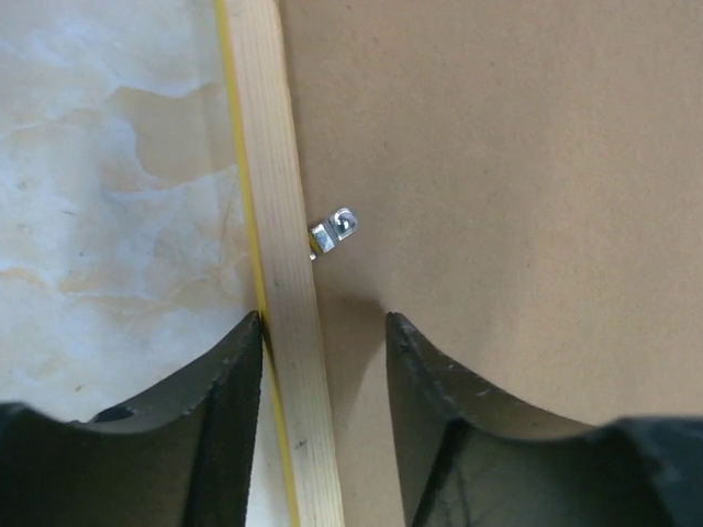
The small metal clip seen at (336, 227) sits 3.1 cm from the gripper's fingertips.
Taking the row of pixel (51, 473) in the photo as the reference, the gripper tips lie above it.
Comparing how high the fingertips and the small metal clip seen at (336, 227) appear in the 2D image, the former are lower.
